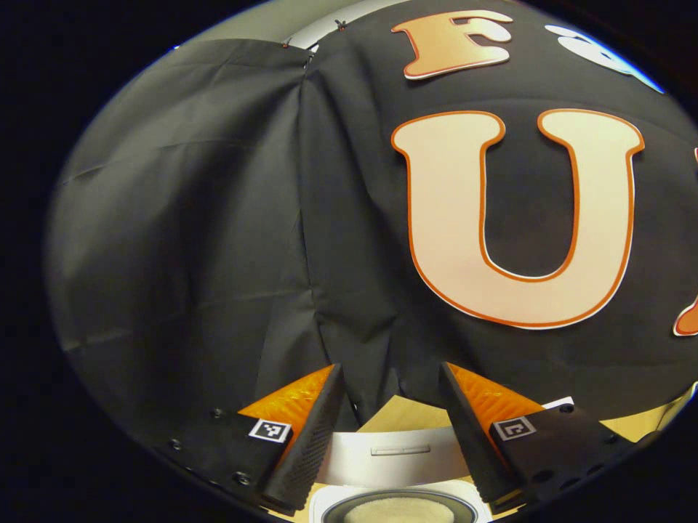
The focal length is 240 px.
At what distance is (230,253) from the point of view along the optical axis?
43.5 centimetres

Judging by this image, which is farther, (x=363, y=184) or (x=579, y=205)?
(x=363, y=184)

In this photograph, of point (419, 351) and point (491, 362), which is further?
point (419, 351)

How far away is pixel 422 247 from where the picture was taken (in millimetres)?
331

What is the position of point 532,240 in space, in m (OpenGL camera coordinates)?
(0.219, 0.031, -0.216)

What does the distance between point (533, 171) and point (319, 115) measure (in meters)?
0.52

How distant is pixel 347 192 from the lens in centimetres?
47.7

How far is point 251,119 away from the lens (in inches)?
17.20

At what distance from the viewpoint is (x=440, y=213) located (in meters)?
0.30

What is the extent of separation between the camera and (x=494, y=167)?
0.747 ft

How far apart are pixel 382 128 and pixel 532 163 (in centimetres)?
27.8

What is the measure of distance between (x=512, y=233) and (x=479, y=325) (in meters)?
0.16

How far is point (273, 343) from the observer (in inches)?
18.94

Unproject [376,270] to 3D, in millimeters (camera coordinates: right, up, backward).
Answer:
(53, -20, -452)

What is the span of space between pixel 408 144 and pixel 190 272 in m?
0.46

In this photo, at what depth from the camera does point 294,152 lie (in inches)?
20.33

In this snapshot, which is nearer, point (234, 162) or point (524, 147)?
point (524, 147)
